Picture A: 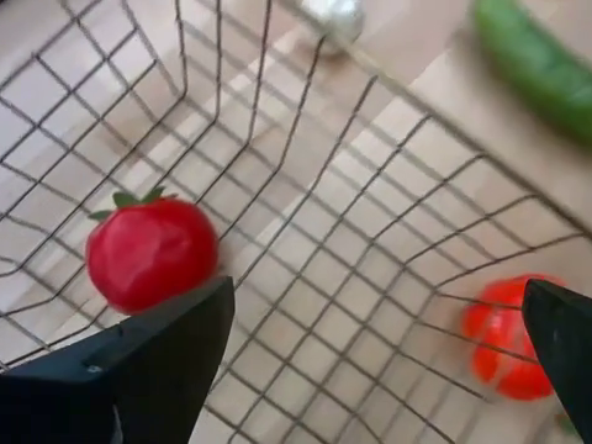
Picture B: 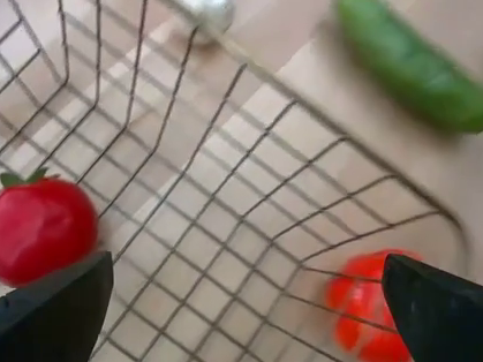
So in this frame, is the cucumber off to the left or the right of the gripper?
right

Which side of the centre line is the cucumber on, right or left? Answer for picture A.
right

